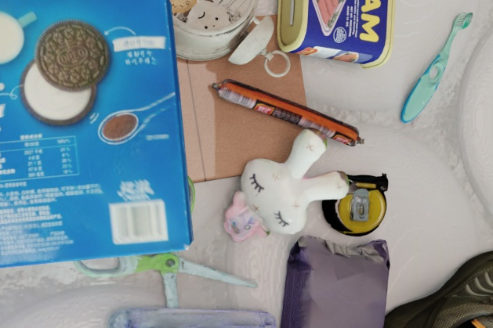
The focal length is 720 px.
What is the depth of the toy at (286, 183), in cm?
64.4
